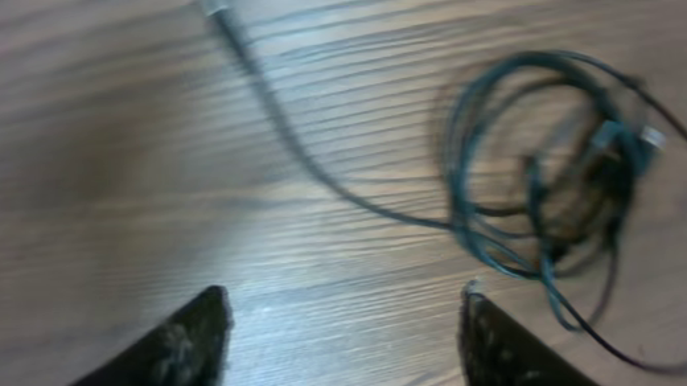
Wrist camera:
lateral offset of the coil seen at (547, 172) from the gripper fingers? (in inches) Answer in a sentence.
To line the gripper up with the coil seen at (547, 172), it needs to move 5.9 inches right.
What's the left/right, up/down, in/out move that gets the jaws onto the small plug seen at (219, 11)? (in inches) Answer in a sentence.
For the jaws to reach the small plug seen at (219, 11), they need to travel 2.8 inches left, 1.6 inches up and 7.0 inches forward.
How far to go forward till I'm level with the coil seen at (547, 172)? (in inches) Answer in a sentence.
The forward distance from the fingertips along the gripper's pointing direction to the coil seen at (547, 172) is 8.5 inches.
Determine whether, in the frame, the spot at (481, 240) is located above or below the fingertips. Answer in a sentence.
In the frame, the spot at (481, 240) is above the fingertips.
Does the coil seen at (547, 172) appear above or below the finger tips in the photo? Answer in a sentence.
In the photo, the coil seen at (547, 172) is above the finger tips.
